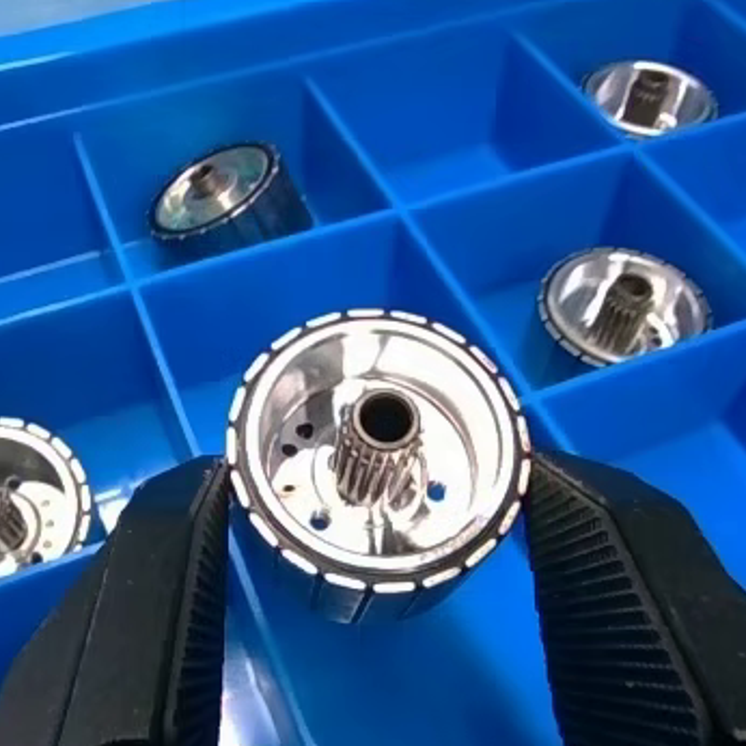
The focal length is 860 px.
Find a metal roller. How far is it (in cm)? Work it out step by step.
Position in the image: (378, 434)
Edges: (271, 348), (476, 563)
Size in pixels = sqrt((476 - 271)**2 + (563 - 348)**2) = 297 px
Physical size ~ 3.6 cm
Distance = focal length * physical size / size in pixels = 860 * 3.6 / 297 = 10.4 cm
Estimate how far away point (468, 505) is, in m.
0.100
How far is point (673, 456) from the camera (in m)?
0.170
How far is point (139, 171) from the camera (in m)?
0.180
